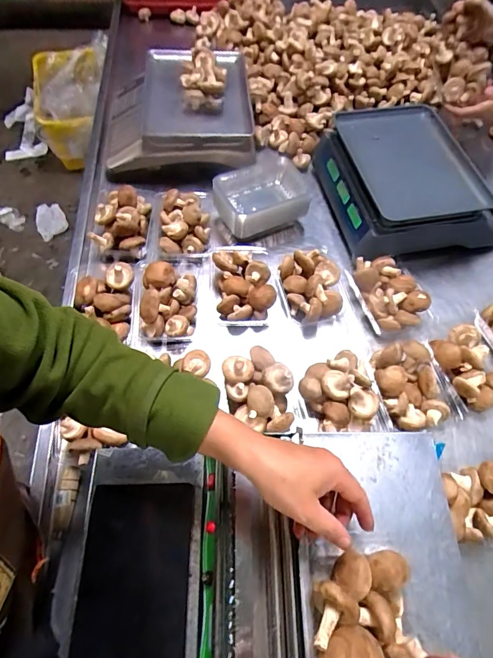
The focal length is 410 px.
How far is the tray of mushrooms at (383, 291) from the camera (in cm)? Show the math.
Edge pixels: (359, 257), (398, 331)
True size ≈ 16.1 cm
Size in the image = sqrt((398 - 359)^2 + (331 - 257)^2) = 84 px
Depth = focal length * true size / size in the image = 410 * 16.1 / 84 = 78.6 cm
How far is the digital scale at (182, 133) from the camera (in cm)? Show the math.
Edge pixels: (109, 114), (253, 113)
True size ≈ 34.4 cm
Size in the image = sqrt((253 - 109)^2 + (114 - 113)^2) = 144 px
Depth = focal length * true size / size in the image = 410 * 34.4 / 144 = 97.9 cm
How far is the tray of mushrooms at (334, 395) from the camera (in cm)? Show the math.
Edge pixels: (335, 356), (369, 428)
True size ≈ 13.4 cm
Size in the image = sqrt((369 - 335)^2 + (428 - 356)^2) = 80 px
Depth = focal length * true size / size in the image = 410 * 13.4 / 80 = 68.7 cm
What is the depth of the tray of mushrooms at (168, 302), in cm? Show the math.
Edge pixels: (166, 261), (166, 343)
True size ≈ 15.1 cm
Size in the image = 343 - 261 = 82 px
Depth = focal length * true size / size in the image = 410 * 15.1 / 82 = 75.5 cm
